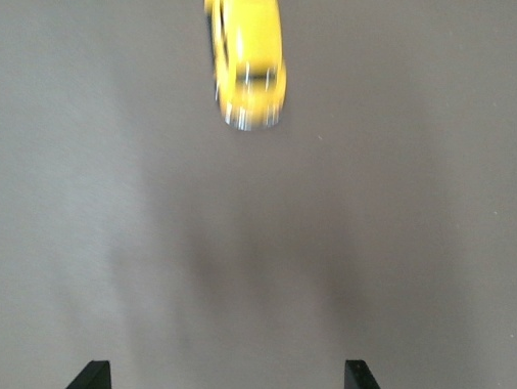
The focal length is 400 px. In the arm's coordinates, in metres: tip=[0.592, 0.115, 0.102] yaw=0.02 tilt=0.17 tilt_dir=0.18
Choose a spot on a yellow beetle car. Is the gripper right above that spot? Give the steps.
Yellow beetle car: pixel (242, 10)
Where the gripper would land: (211, 298)
Error right in the picture ~ 0.021 m
Error up in the picture ~ 0.182 m
Picture right, in the arm's axes = (cos(yaw), sin(yaw)) = (cos(0.02), sin(0.02)) = (1.000, 0.020)
Picture up, in the arm's axes = (-sin(yaw), cos(yaw)) = (-0.020, 1.000)
Move = error right * picture right + error up * picture up = 0.021 * (1.000, 0.020) + 0.182 * (-0.020, 1.000) = (0.017, 0.182) m
Target = tip + move = (0.592, 0.115) + (0.017, 0.182) = (0.609, 0.297) m
Length of the move = sqrt(0.017**2 + 0.182**2) = 0.183 m
Lined up (within 0.02 m)? 0.183 >= 0.02, so no
